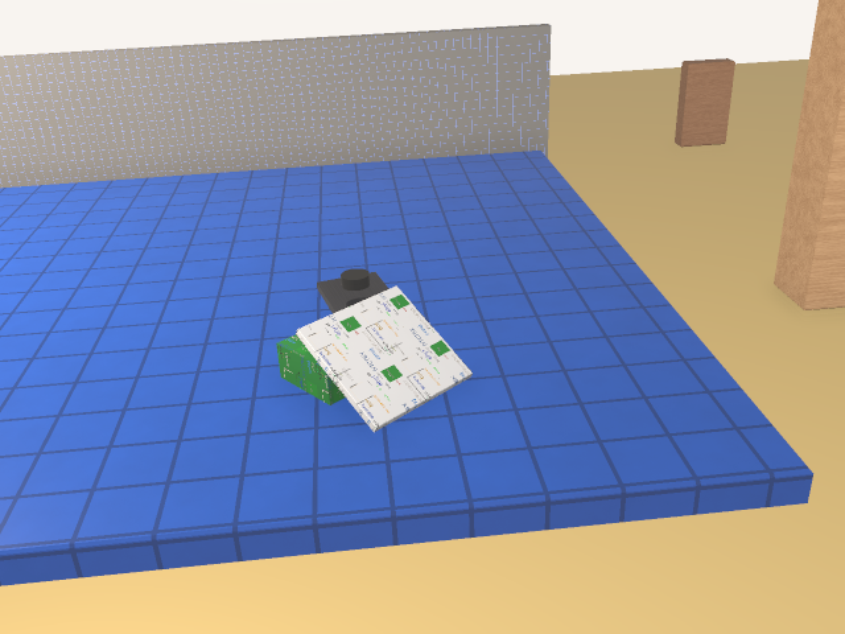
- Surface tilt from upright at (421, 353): 59 deg
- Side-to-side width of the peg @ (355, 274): 1.2 inches
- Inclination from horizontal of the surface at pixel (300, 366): 90 deg
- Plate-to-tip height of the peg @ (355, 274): 0.5 inches
